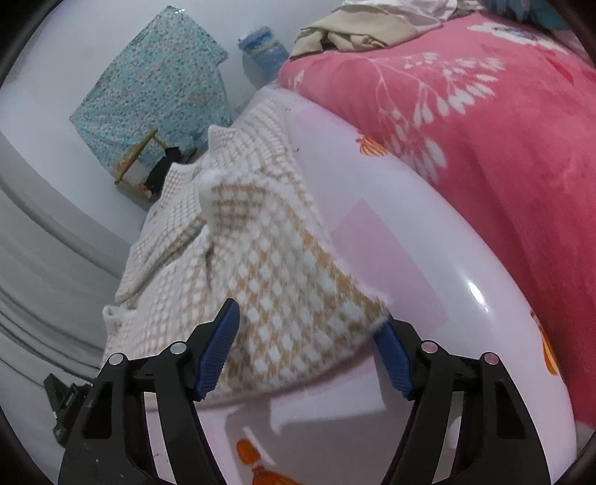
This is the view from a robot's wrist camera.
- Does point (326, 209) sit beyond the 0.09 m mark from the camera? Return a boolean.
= true
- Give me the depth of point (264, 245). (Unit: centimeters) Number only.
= 14.5
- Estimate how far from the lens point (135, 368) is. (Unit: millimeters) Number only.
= 62
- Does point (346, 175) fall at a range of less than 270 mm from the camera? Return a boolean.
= true
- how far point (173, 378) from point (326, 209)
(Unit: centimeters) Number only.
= 13.3
